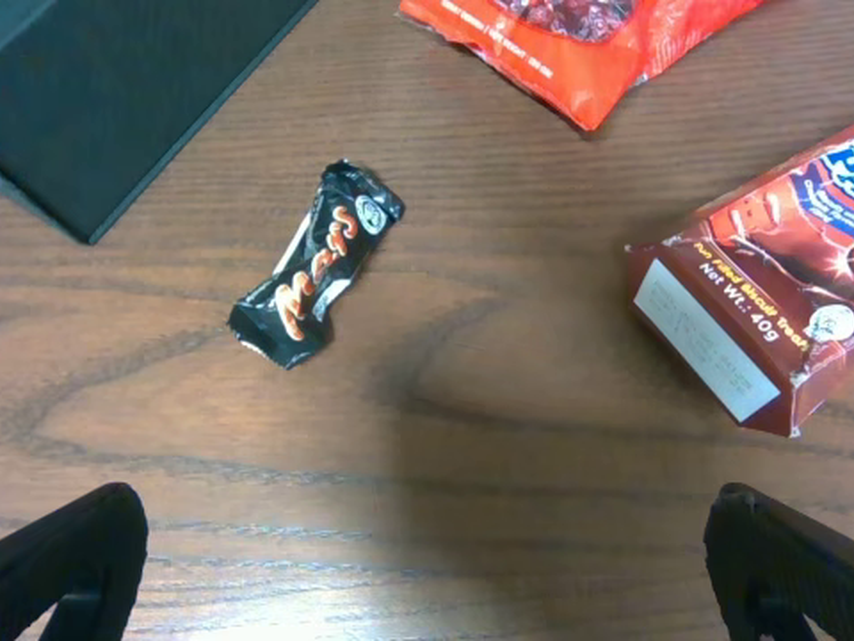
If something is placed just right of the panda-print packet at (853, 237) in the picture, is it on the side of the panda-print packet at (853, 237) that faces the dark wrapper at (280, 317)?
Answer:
no
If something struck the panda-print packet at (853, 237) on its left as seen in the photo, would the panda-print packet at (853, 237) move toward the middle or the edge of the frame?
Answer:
the edge
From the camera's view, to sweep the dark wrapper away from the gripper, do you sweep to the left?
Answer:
yes
